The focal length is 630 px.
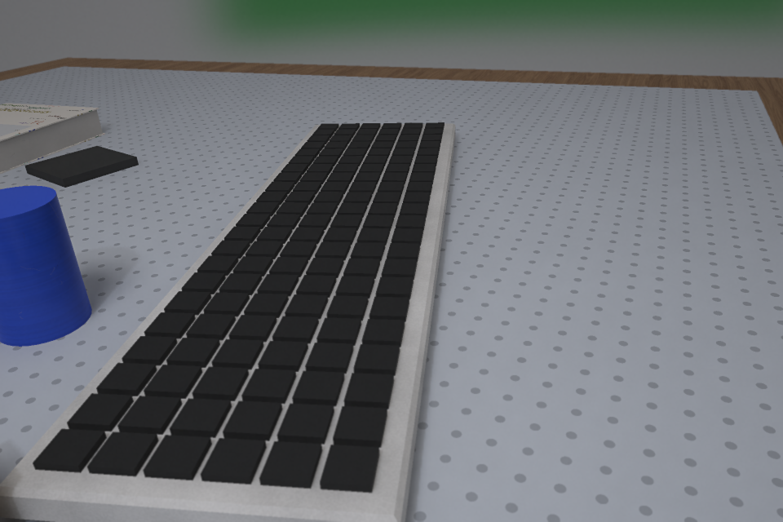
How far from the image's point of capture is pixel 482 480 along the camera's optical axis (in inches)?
8.25

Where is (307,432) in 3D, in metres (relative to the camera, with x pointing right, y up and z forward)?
(-0.028, -0.057, 0.209)

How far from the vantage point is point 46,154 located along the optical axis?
574mm

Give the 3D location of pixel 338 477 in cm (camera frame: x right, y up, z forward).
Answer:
(-1.6, -6.6, 19.1)

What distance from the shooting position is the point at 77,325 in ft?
1.001

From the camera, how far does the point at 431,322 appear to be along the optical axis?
0.293 m

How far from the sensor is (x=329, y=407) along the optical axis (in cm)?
22.0

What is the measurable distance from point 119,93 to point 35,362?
62.7 centimetres

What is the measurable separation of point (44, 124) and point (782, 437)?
0.603 meters

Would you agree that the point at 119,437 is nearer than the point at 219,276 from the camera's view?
Yes

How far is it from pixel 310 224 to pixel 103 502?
0.659 feet

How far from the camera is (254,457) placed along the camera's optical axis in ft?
0.657

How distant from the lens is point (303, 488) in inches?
7.55

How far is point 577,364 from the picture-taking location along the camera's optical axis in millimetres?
264

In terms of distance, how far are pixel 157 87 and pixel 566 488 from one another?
797 millimetres

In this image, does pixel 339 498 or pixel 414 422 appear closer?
pixel 339 498

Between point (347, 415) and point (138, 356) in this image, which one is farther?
point (138, 356)
